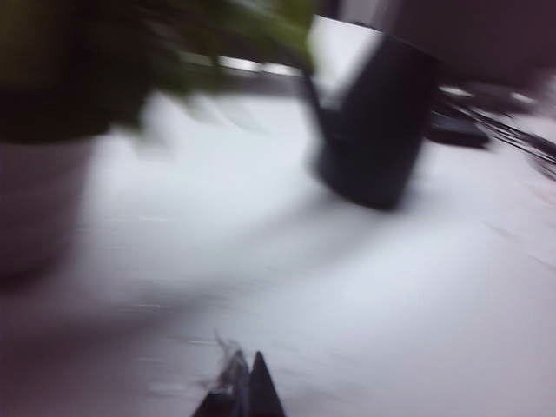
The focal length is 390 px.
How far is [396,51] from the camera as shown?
1.321ft

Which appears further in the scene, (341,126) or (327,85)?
(327,85)

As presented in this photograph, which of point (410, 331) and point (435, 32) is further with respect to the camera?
point (435, 32)

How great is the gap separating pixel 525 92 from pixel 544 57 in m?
0.124

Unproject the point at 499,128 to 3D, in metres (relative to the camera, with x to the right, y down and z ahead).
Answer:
(0.547, -0.208, 1.011)

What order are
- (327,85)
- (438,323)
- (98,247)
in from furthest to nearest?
(327,85), (438,323), (98,247)

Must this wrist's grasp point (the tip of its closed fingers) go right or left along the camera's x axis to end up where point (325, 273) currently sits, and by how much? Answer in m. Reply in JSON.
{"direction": "right", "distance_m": 0.044}

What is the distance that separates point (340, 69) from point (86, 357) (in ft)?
3.059

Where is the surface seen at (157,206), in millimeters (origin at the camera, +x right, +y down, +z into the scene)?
(-113, -3, 349)

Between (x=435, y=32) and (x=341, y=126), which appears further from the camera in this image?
(x=435, y=32)

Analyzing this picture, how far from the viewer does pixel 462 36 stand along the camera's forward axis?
103.3cm

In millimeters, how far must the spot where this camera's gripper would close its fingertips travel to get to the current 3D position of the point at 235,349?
171

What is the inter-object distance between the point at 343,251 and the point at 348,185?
108 mm

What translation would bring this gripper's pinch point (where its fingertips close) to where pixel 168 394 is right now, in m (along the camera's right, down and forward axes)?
(-0.055, 0.065, 0.125)

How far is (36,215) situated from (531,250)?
53.5cm

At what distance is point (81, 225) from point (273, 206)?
177 mm

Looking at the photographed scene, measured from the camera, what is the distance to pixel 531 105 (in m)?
1.406

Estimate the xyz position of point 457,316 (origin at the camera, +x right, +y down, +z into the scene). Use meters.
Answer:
(0.153, 0.095, 0.352)

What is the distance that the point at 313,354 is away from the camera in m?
0.271

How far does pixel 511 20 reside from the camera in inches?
43.03

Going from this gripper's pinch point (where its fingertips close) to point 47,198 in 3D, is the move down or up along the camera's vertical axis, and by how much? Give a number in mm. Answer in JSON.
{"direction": "up", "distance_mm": 44}

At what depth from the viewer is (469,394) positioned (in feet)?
0.936

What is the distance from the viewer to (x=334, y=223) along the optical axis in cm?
41.5

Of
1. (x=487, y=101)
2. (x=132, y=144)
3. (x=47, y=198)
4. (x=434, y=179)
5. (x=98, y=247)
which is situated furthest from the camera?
(x=487, y=101)

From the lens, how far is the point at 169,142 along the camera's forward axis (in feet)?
1.466

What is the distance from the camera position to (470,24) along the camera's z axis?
1.021 meters

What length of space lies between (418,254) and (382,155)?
0.377 ft
